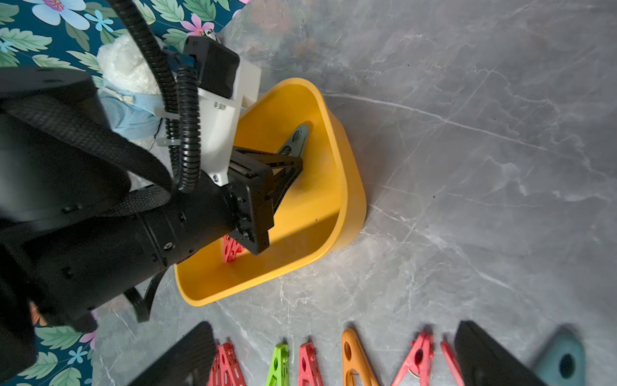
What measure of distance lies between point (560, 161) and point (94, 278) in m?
0.29

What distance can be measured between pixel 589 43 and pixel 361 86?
0.18 metres

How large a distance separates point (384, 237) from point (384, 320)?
6.8 centimetres

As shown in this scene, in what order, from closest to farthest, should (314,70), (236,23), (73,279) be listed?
(73,279)
(314,70)
(236,23)

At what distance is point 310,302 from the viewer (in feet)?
0.87

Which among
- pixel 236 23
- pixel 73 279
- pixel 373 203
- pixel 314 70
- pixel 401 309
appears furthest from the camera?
pixel 236 23

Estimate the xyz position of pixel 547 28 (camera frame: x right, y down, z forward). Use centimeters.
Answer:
(18.3, -11.7, 17.5)

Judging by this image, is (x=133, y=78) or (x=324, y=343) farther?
(x=133, y=78)

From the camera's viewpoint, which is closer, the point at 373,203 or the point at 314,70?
the point at 373,203

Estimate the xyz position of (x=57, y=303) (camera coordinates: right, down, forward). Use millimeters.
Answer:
(-116, 48, 124)

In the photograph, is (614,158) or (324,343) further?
(324,343)

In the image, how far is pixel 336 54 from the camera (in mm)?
294

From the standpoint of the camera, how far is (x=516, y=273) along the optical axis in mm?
166

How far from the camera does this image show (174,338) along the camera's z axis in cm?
40.1

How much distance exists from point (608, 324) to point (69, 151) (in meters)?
0.29

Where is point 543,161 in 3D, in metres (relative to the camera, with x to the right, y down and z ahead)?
(0.169, -0.021, 0.165)

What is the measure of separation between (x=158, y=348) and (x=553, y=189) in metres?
0.55

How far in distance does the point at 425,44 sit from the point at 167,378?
286mm

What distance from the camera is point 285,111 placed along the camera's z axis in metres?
0.27

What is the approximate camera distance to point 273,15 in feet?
1.24

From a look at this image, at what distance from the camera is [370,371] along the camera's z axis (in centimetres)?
21.2

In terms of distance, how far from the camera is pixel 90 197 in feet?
0.37

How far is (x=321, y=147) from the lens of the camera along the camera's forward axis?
27.9 cm
